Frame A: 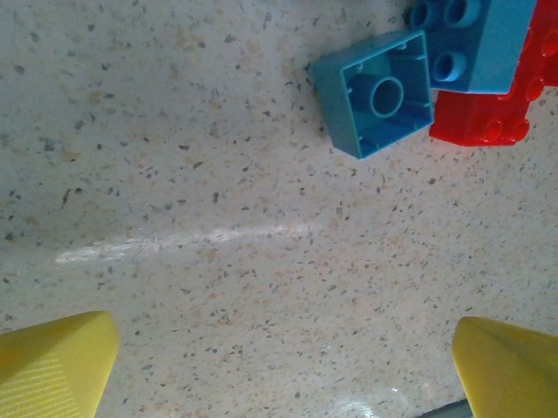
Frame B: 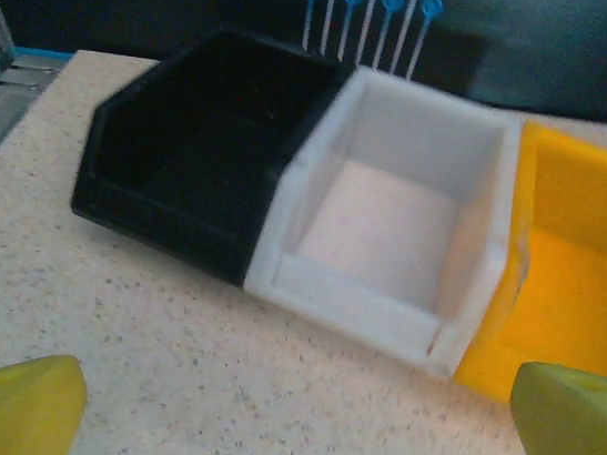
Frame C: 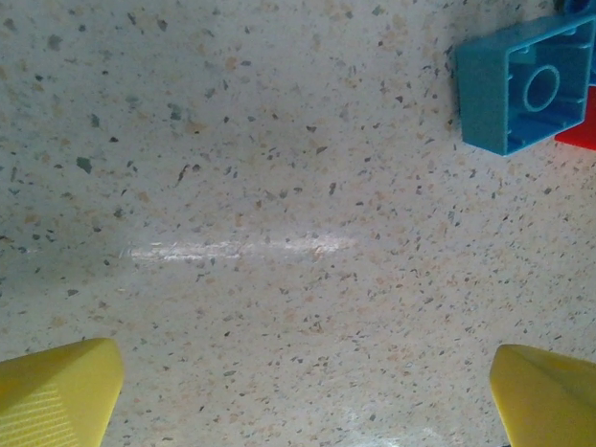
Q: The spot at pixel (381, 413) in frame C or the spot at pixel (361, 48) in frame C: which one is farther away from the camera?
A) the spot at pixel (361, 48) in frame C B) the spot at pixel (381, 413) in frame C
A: B) the spot at pixel (381, 413) in frame C
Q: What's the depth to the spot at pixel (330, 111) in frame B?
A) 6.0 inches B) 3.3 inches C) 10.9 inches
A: C) 10.9 inches
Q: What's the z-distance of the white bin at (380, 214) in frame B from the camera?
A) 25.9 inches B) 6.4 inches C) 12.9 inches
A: C) 12.9 inches
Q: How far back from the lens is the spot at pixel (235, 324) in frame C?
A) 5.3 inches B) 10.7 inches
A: A) 5.3 inches
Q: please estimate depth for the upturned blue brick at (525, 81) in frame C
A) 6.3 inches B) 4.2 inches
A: B) 4.2 inches
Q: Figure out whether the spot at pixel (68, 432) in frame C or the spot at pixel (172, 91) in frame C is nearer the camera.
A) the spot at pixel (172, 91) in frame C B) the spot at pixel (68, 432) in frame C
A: B) the spot at pixel (68, 432) in frame C
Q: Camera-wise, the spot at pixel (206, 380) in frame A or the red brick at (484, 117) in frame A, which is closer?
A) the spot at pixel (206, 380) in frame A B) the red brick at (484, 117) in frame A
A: B) the red brick at (484, 117) in frame A
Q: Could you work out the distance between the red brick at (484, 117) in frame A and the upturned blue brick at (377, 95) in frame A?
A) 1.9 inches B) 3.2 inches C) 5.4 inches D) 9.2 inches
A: A) 1.9 inches
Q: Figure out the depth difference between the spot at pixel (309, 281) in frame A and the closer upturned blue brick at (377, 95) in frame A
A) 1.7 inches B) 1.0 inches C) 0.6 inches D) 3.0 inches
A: A) 1.7 inches
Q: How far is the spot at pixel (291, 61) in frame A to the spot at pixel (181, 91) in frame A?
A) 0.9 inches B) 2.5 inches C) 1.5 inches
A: C) 1.5 inches
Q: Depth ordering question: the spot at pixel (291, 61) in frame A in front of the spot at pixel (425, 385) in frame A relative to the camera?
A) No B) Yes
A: B) Yes
